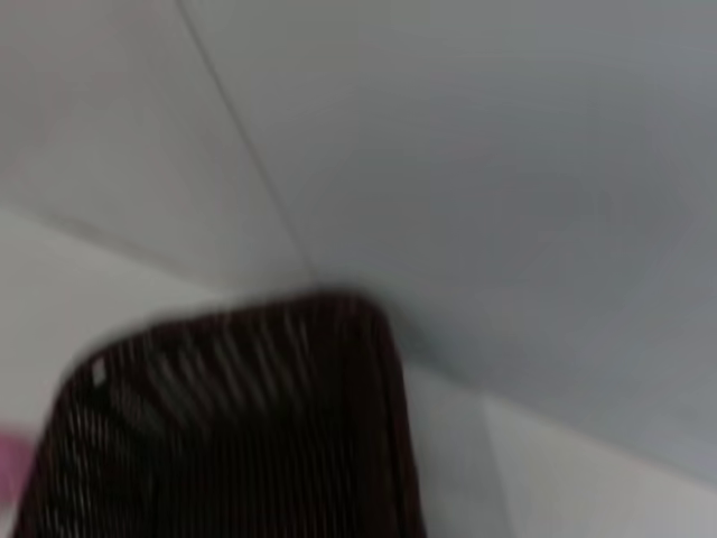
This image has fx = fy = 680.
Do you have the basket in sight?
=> yes
